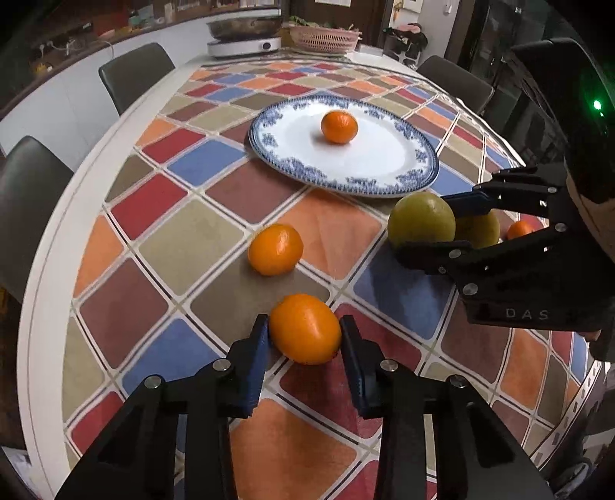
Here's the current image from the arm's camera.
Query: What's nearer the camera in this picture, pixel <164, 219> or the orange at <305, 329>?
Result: the orange at <305, 329>
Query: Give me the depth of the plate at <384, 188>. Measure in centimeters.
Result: 19.0 centimeters
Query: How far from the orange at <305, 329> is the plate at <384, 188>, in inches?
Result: 5.8 inches
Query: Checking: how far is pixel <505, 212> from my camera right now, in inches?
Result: 8.6 inches
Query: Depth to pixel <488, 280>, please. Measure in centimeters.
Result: 8.0 centimeters
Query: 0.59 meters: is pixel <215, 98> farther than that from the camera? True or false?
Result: false
